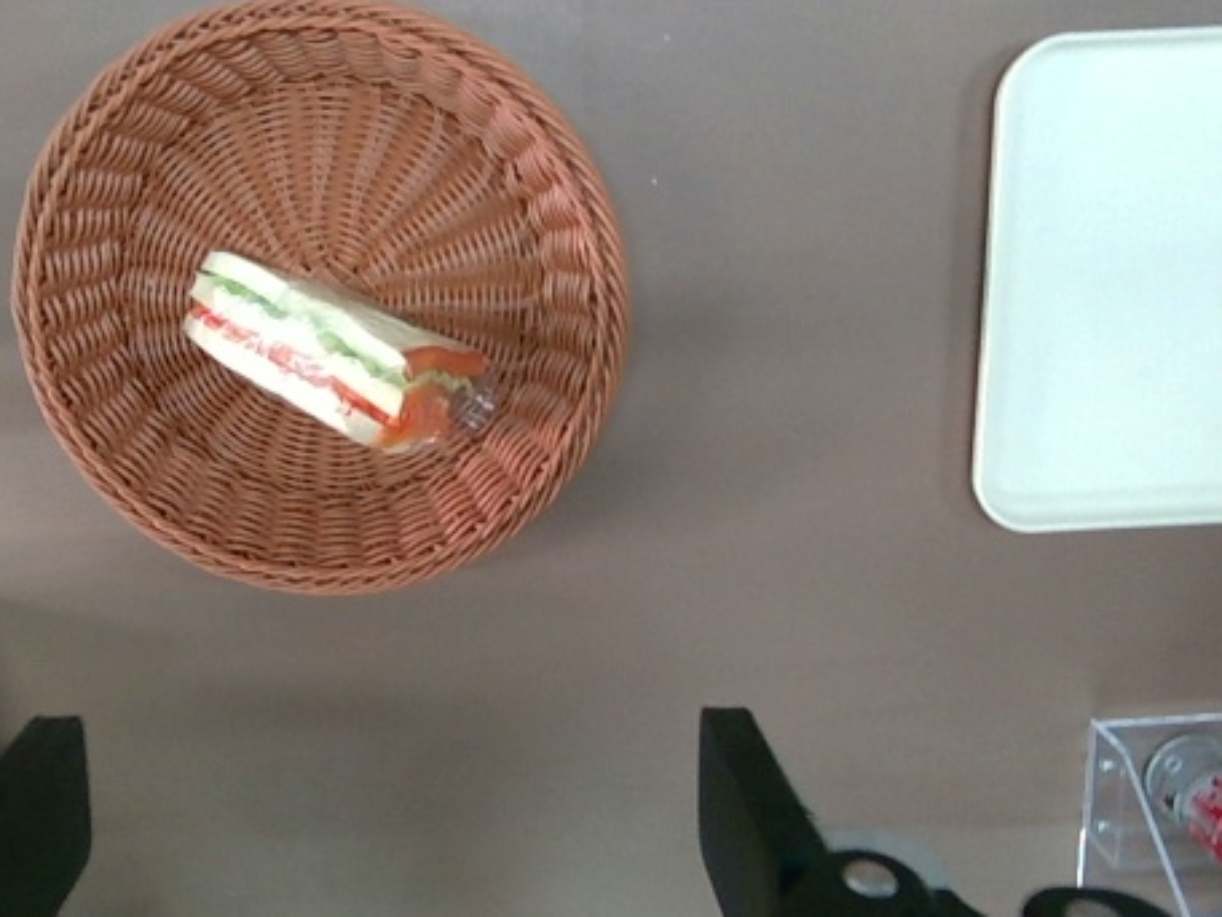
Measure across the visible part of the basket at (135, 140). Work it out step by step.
Physical size ~ 29.6 cm
Edge pixels: (12, 294), (625, 294)
Apparent size = 625 - 12 = 613 px
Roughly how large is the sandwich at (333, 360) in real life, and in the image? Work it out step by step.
Physical size ~ 16.4 cm
Edge pixels: (191, 299), (483, 425)
Apparent size = sqrt((483 - 191)**2 + (425 - 299)**2) = 318 px
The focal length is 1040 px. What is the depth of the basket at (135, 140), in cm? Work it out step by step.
Distance from the camera = focal length * physical size / apparent size = 1040 * 29.6 / 613 = 50.2 cm
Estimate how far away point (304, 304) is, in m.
0.475
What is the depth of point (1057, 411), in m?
0.561
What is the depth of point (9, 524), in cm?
58.4
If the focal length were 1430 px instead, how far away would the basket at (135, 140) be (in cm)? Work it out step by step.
Distance from the camera = focal length * physical size / apparent size = 1430 * 29.6 / 613 = 69.1 cm
